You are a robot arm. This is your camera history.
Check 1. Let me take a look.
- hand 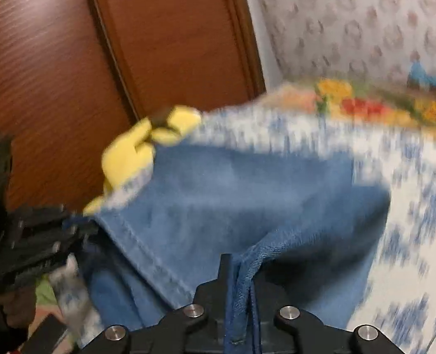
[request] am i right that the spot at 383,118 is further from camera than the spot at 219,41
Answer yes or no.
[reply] no
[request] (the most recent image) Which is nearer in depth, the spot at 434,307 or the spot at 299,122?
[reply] Comparing the spot at 434,307 with the spot at 299,122, the nearer to the camera is the spot at 434,307.
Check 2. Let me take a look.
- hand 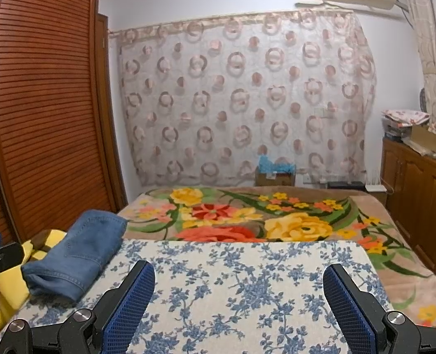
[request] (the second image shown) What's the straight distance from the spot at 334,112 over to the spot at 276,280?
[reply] Measured in 3D, the distance from the spot at 334,112 to the spot at 276,280 is 1.877 m.
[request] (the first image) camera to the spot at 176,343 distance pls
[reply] The z-distance from the camera to the spot at 176,343 is 0.061 m.
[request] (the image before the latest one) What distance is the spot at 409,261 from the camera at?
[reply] The z-distance from the camera to the spot at 409,261 is 0.169 m.
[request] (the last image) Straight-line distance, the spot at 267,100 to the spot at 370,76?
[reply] In the real scene, the spot at 267,100 and the spot at 370,76 are separated by 0.936 m, point to point.
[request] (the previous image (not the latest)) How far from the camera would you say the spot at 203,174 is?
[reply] The camera depth at the spot at 203,174 is 0.297 m.
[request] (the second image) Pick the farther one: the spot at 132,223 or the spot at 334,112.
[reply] Of the pair the spot at 132,223 and the spot at 334,112, the one farther out is the spot at 334,112.
